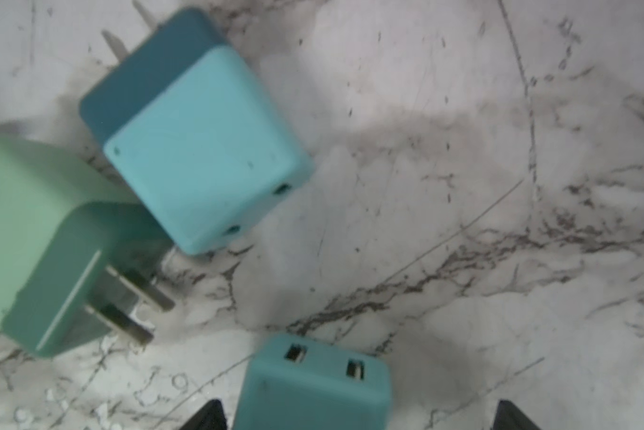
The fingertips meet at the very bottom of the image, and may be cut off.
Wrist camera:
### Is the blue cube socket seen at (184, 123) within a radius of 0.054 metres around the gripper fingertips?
nope

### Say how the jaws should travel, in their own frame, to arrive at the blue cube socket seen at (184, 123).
left: 0.041 metres, up: 0.076 metres, forward: 0.019 metres

